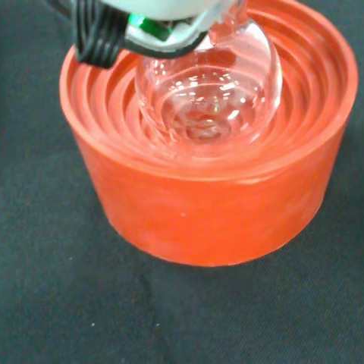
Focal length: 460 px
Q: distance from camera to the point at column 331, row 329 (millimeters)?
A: Estimated at 146 millimeters.
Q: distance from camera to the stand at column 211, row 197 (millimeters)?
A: Estimated at 129 millimeters.
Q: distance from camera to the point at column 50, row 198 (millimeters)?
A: Estimated at 185 millimeters.
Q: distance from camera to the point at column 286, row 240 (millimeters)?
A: Estimated at 164 millimeters.
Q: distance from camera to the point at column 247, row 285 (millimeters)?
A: Estimated at 157 millimeters.
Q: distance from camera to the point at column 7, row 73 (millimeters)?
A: Estimated at 233 millimeters.
